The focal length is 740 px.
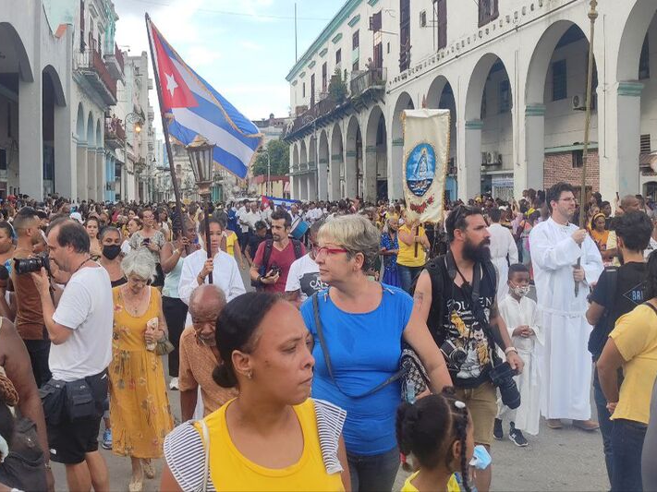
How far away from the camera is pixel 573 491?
5343 mm

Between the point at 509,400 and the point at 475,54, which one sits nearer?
the point at 509,400

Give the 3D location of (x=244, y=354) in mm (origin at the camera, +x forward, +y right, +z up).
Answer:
(2340, -266, -342)

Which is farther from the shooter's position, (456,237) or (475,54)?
(475,54)

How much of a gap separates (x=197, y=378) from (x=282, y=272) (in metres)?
3.62

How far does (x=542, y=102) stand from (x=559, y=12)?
109 inches

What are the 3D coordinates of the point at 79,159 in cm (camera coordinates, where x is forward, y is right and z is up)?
(3334, -1133, 395)

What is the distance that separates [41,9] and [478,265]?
846 inches

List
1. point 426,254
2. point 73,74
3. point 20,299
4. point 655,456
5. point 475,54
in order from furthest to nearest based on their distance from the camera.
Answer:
point 73,74 → point 475,54 → point 426,254 → point 20,299 → point 655,456

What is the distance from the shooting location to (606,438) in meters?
4.42

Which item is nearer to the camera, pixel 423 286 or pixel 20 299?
pixel 423 286

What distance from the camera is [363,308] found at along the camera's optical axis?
365 centimetres

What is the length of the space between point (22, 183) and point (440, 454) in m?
22.9

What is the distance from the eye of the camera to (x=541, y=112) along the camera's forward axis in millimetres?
20754

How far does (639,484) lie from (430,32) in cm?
2647

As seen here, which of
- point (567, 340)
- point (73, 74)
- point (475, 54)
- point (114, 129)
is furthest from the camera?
point (114, 129)

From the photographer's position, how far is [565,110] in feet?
75.6

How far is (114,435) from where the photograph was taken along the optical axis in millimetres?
5292

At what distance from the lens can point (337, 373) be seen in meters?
3.53

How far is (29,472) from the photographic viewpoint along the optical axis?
275 cm

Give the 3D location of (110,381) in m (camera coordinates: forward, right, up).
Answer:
(5.38, -1.60, -0.99)

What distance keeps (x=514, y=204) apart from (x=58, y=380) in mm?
15745

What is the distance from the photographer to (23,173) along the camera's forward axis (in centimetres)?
2305
